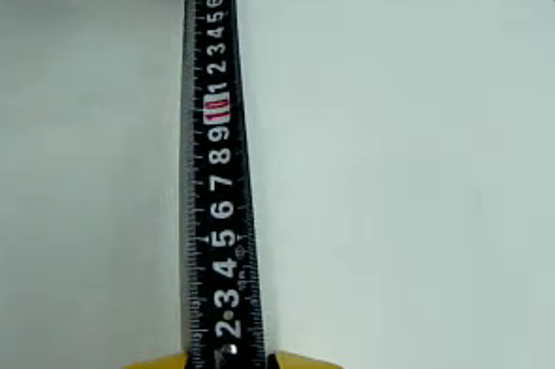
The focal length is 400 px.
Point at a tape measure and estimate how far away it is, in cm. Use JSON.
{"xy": [226, 352], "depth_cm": 11.1}
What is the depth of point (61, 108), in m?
0.162
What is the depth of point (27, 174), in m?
0.149
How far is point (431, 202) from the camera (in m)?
0.157
